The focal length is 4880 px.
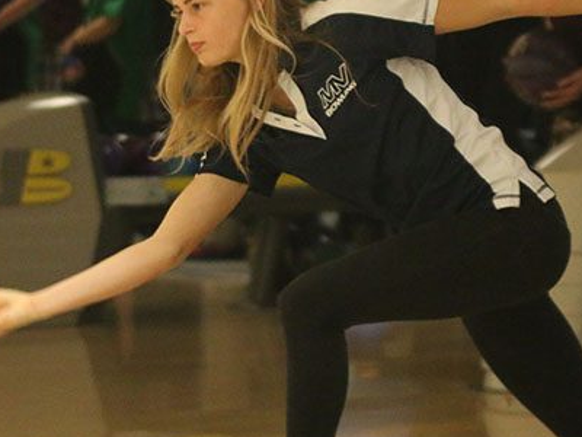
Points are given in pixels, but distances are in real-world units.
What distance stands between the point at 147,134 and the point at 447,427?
7.50 m

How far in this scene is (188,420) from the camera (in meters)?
12.4

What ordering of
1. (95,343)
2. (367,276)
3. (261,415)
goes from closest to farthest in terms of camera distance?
(367,276), (261,415), (95,343)

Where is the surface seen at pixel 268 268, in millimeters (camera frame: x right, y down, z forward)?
(-83, 186, 18050)

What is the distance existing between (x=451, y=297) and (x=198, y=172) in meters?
0.55

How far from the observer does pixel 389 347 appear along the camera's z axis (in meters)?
15.7

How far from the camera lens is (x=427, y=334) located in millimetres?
16343

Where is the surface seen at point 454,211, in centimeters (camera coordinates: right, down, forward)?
(28, -1, 823)

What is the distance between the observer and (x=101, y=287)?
315 inches

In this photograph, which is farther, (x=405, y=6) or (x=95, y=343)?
(x=95, y=343)

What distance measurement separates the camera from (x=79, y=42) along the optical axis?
1916 centimetres

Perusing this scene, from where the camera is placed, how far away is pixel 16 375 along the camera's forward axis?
14.5 meters

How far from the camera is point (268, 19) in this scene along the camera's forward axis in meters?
8.12

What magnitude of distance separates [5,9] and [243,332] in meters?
2.83

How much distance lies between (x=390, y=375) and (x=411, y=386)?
604 millimetres

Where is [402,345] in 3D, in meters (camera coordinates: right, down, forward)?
(0.36, 0.41, 15.73)

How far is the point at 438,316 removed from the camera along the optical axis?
27.1 feet

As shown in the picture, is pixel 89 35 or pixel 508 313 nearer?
pixel 508 313

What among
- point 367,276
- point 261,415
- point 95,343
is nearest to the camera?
point 367,276

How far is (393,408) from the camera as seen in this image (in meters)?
12.7

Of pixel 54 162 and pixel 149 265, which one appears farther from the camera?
pixel 54 162

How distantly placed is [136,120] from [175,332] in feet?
10.0

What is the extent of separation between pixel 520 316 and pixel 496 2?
621mm
